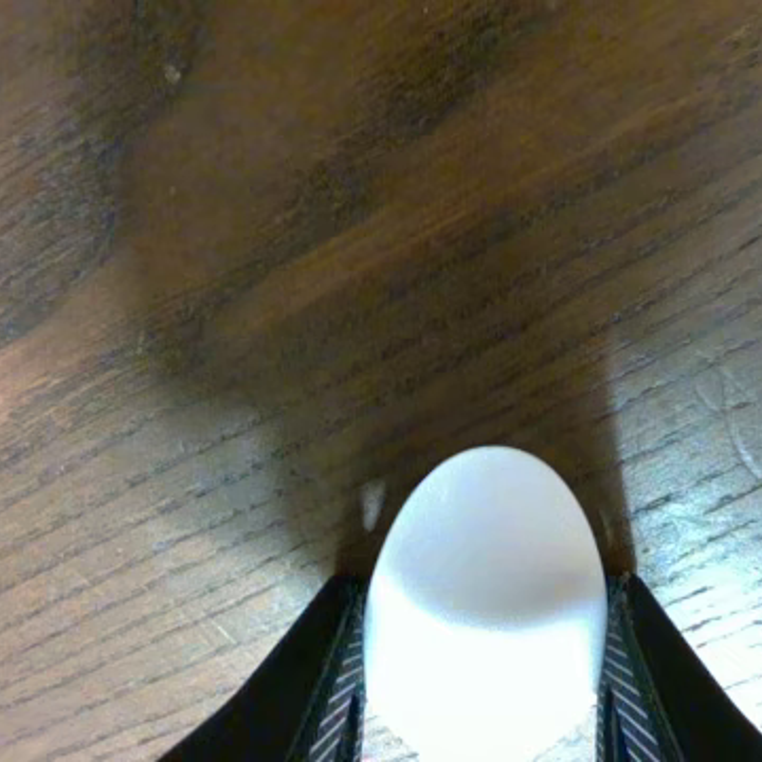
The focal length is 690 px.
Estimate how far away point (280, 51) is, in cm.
6.8
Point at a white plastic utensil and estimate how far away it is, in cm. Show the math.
Pixel: (483, 610)
Endpoints: (367, 604), (604, 604)
Apparent span = 604 - 367 = 237 px
Real span ≈ 3.1 cm
Distance = focal length · real span / apparent span = 690 · 3.1 / 237 = 9.0 cm
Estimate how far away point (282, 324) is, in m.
0.08
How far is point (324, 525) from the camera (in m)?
0.09
